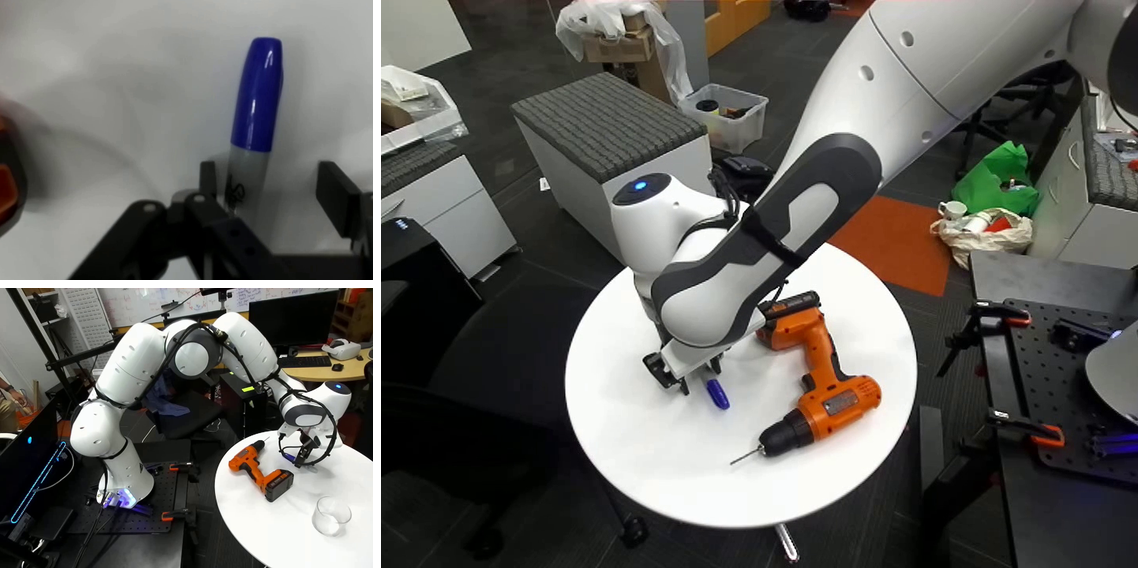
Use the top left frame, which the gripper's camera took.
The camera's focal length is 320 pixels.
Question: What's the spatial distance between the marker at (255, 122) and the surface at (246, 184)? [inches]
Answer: 1.1in.

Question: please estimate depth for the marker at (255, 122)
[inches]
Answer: 5.3in.

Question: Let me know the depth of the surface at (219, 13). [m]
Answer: 0.144m.

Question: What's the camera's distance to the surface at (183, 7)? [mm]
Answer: 144mm.

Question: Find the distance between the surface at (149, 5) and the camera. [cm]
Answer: 14.5cm.

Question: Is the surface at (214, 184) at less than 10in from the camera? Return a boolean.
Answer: True

